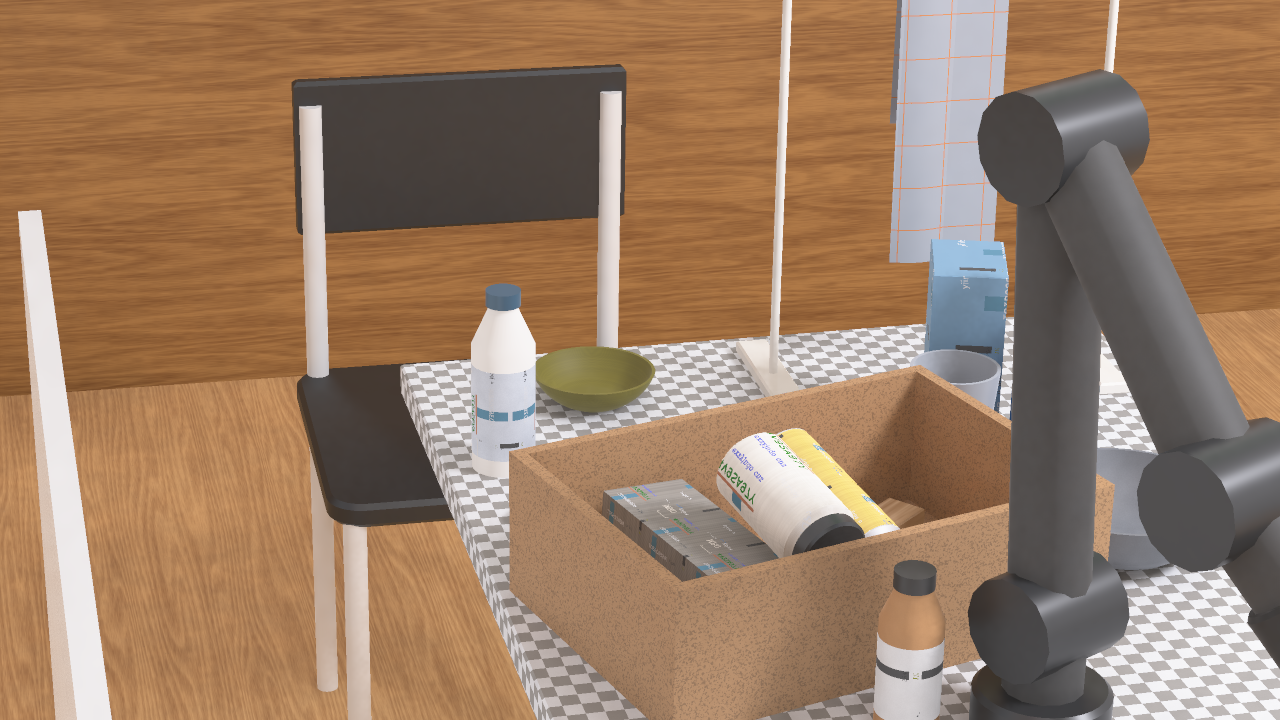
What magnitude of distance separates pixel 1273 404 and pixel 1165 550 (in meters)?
3.06

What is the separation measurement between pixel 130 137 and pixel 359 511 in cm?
148.2

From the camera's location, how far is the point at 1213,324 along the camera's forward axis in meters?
5.02

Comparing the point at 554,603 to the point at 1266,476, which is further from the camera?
the point at 554,603

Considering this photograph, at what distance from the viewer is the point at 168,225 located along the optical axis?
15.032ft

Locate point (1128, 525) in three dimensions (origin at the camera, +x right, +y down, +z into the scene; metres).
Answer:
(0.403, 0.137, 2.294)

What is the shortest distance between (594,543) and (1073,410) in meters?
0.37

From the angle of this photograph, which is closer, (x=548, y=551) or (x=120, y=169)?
(x=548, y=551)

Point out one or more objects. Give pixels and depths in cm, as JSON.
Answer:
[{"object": "bottle", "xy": [910, 647], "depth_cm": 194.4}]

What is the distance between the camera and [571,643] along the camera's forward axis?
2.09 meters

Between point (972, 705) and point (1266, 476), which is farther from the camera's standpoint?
point (972, 705)

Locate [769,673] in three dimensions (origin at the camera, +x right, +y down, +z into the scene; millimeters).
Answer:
(93, 225, 1992)

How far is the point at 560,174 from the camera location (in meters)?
3.54

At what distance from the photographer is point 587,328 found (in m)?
4.82

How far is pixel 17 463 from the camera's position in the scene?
439.3 cm

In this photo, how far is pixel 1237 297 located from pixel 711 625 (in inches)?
130.10

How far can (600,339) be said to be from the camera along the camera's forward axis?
3636 millimetres

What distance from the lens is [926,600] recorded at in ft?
6.37
